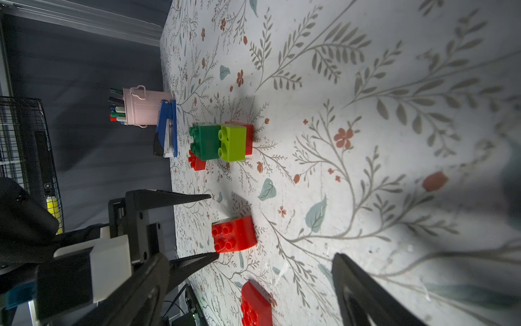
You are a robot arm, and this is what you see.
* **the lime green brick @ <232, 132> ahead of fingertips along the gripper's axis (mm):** 100
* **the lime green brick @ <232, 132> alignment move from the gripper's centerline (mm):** 20 to the left / 33 up
